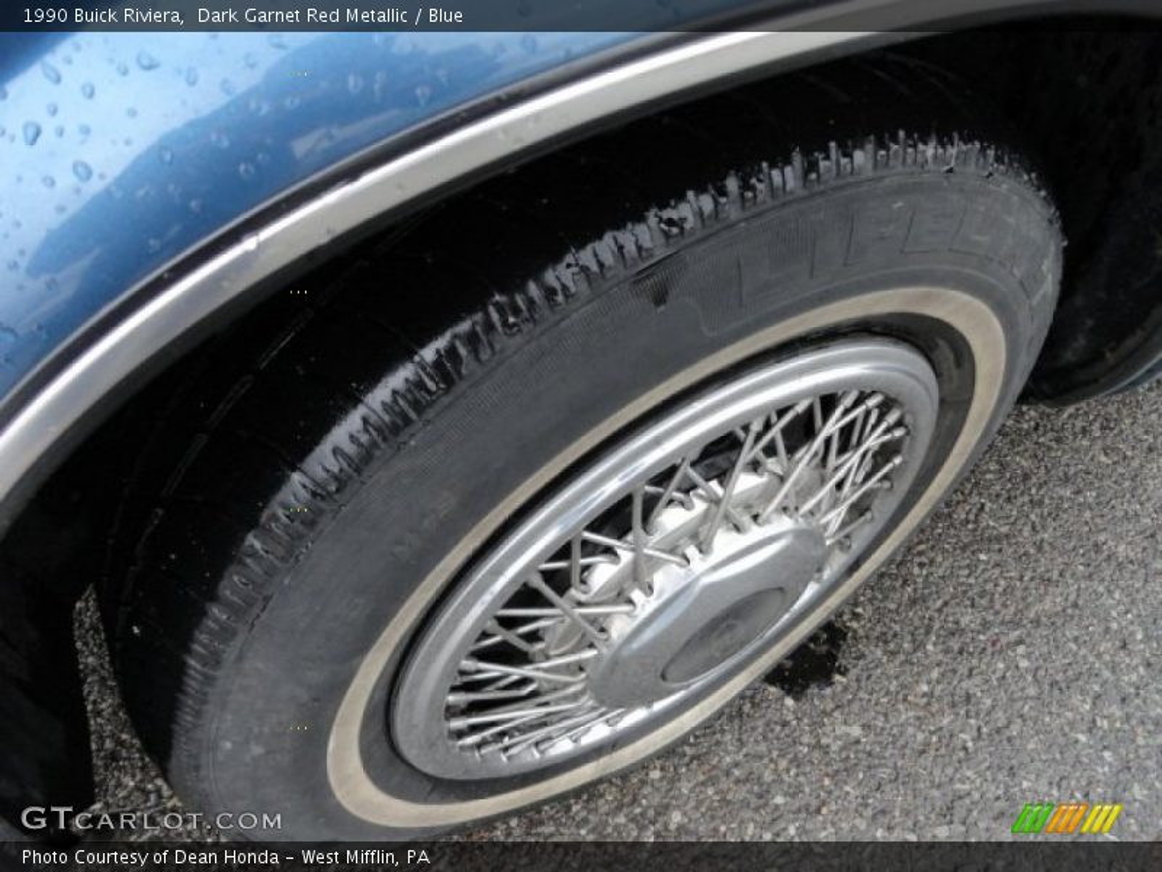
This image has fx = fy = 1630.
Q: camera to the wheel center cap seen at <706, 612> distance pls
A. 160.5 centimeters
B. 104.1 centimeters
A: B
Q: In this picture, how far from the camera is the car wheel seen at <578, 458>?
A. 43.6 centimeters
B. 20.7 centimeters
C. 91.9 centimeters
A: C
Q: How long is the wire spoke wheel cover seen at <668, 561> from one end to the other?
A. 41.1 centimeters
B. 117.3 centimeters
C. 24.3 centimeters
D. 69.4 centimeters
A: A
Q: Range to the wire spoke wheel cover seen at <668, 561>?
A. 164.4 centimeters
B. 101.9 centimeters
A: B
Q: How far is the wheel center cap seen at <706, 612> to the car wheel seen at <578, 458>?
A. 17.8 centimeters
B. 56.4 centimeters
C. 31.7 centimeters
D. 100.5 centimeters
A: A
